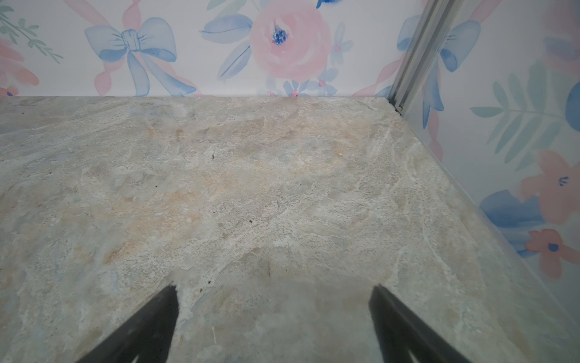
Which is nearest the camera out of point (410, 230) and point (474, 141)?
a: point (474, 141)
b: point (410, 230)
b
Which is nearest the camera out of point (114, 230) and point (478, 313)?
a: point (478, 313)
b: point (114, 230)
a
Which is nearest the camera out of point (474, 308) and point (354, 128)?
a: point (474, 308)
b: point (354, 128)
a
